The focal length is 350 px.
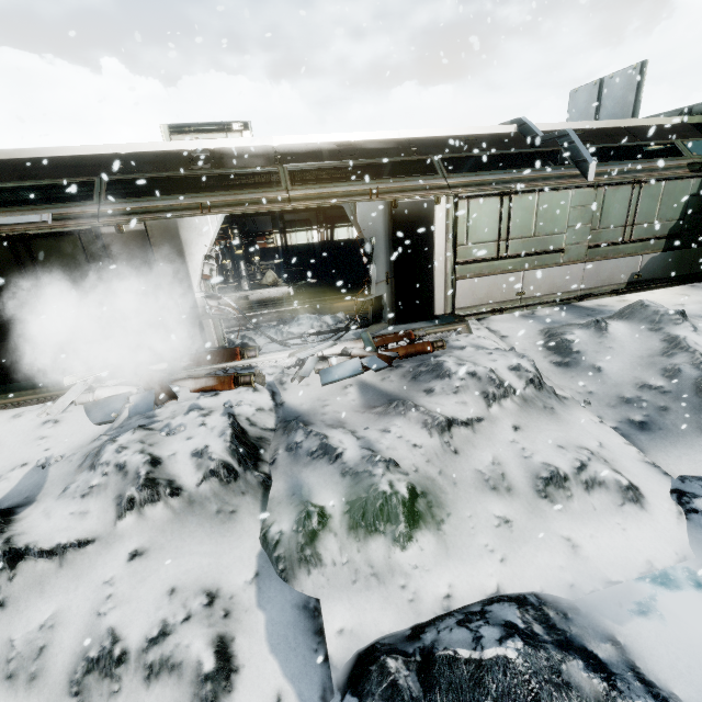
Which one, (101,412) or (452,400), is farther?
(101,412)

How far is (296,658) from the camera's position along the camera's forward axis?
311 centimetres

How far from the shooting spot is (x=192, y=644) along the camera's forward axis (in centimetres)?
300

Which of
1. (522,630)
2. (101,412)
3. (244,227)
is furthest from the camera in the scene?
(244,227)

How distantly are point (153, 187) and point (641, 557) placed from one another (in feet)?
45.3

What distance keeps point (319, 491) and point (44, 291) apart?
6.38m

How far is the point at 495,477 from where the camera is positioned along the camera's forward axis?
4.42 metres

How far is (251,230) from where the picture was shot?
14602 millimetres

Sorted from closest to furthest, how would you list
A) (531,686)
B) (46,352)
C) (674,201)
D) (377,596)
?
(531,686) < (377,596) < (46,352) < (674,201)

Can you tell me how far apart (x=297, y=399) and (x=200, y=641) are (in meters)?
3.55

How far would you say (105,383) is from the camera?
6426 millimetres

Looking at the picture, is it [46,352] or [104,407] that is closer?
[104,407]

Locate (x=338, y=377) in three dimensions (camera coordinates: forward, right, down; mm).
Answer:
(6270, -225, 480)

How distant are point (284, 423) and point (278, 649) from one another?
2861 millimetres

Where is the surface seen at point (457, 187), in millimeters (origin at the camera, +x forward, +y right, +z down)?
(7977, 2430, -3727)

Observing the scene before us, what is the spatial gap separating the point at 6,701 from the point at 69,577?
2.79 feet

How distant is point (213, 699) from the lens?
9.20 ft

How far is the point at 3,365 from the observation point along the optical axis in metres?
6.73

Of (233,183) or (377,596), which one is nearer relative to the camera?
(377,596)

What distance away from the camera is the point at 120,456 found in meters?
4.14

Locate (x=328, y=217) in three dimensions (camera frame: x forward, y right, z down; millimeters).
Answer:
(15148, -970, -5752)

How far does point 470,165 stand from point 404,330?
8772 millimetres

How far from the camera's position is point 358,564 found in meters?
3.71
